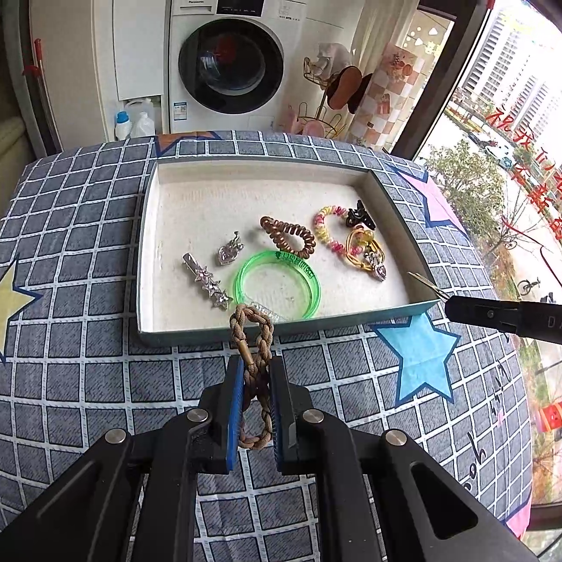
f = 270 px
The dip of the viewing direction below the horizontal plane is 57 degrees.
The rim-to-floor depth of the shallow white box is 3.0 centimetres.
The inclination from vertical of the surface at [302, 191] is 89 degrees.
